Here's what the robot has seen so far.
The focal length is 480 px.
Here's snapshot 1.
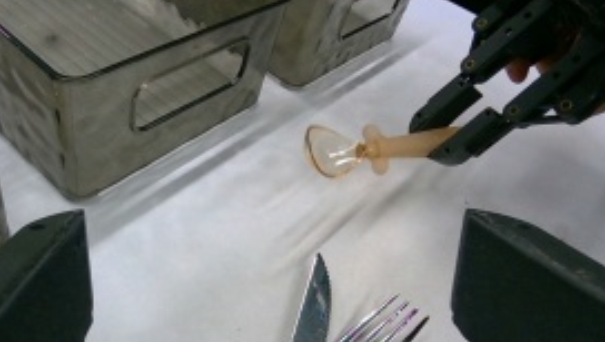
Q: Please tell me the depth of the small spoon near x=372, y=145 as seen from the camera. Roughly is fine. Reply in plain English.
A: Approximately 269 millimetres.
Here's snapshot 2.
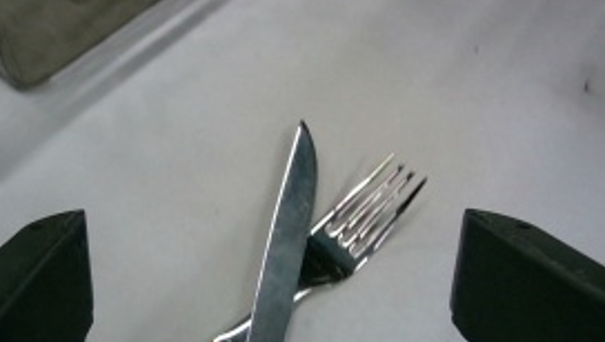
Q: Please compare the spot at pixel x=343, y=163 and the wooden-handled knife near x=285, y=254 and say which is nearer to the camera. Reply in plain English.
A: The wooden-handled knife near x=285, y=254 is in front.
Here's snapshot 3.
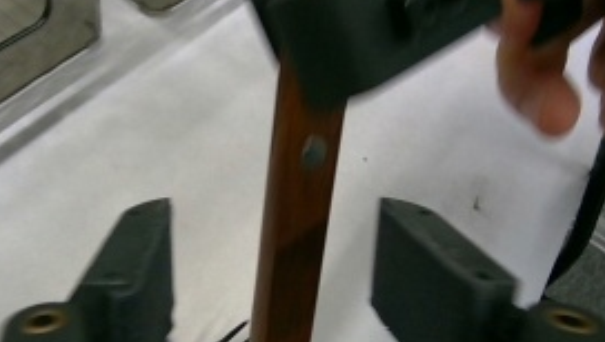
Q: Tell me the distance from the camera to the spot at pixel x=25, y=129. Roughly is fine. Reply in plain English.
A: I'd say 202 millimetres.
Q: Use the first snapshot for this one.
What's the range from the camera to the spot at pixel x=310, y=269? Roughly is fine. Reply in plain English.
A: 246 millimetres or so.
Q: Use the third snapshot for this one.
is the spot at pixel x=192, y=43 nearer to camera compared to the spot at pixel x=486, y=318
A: No.
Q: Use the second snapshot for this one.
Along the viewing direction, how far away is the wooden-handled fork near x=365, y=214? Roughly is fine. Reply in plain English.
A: Around 210 millimetres.
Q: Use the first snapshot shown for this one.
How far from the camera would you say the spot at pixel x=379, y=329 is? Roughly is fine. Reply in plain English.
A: The spot at pixel x=379, y=329 sits about 233 millimetres away.
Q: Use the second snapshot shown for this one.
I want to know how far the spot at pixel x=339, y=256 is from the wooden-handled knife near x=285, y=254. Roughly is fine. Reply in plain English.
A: It comes to 23 millimetres.
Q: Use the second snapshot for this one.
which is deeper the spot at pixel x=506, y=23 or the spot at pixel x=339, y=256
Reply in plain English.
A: The spot at pixel x=506, y=23, by depth.
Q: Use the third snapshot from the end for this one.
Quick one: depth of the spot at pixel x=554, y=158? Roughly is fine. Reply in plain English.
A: Somewhere near 388 millimetres.
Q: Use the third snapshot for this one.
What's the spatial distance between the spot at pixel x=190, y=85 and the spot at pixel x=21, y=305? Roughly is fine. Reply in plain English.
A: Close to 133 millimetres.
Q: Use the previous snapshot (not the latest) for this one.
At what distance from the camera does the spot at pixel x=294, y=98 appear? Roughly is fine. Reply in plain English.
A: Close to 237 millimetres.
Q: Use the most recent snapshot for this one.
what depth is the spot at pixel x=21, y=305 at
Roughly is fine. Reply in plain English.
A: Looks like 163 millimetres.
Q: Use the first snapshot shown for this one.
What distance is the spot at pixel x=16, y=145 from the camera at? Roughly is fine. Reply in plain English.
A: The camera is 237 millimetres from the spot at pixel x=16, y=145.
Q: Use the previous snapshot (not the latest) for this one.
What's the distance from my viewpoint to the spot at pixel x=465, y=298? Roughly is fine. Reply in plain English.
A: It's roughly 99 millimetres from the lens.
